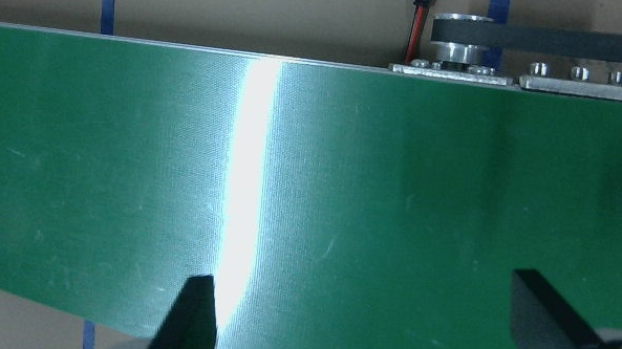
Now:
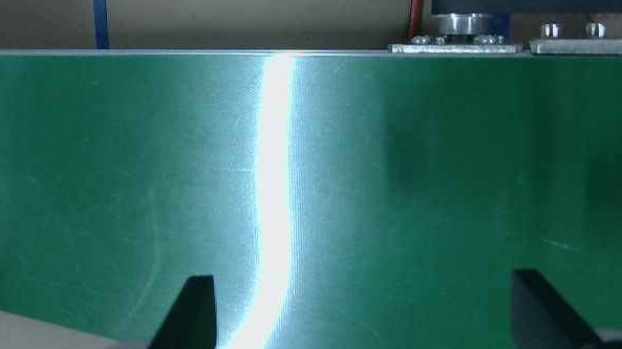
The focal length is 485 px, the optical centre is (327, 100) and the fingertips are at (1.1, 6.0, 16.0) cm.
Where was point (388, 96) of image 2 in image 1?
[382, 111]
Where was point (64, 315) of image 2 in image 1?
[54, 297]
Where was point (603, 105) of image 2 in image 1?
[580, 142]
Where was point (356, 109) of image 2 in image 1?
[349, 119]
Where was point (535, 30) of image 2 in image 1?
[525, 67]
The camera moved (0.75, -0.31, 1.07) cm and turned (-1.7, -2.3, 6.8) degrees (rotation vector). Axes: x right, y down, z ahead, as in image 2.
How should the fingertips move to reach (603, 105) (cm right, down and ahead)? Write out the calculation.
In image 1: (580, 142)
Lens distortion: small
With the camera's turn undone = (580, 142) rotated by (1.7, 2.3, -6.8) degrees = (607, 96)
Parallax in y = 96 − 105 = -9 px, too small to triangulate
Depth ≈ 16.7 cm
Right of the camera = (x − centre x) × depth / focal length = (603 − 327) × 16.7 / 485 = 9.5 cm
Down from the camera = (y − centre y) × depth / focal length = (105 − 100) × 16.7 / 485 = 0.2 cm
Offset = (right, down, depth) − fingertips = (9.5, 0.2, 16.7) − (1.1, 6.0, 16.0) = (8.4, -5.8, 0.7) cm
Would closing now pinch that exact spot? no
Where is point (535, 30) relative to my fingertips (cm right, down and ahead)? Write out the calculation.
In image 1: (525, 67)
Lens distortion: small
With the camera's turn undone = (525, 67) rotated by (1.7, 2.3, -6.8) degrees = (542, 27)
Parallax in x = 542 − 535 = 7 px, too small to triangulate
Depth ≈ 23.0 cm
Right of the camera = (x − centre x) × depth / focal length = (535 − 327) × 23.0 / 485 = 9.9 cm
Down from the camera = (y − centre y) × depth / focal length = (30 − 100) × 23.0 / 485 = -3.3 cm
Offset = (right, down, depth) − fingertips = (9.9, -3.3, 23.0) − (1.1, 6.0, 16.0) = (8.8, -9.3, 7.0) cm
Would closing now pinch that exact spot? no
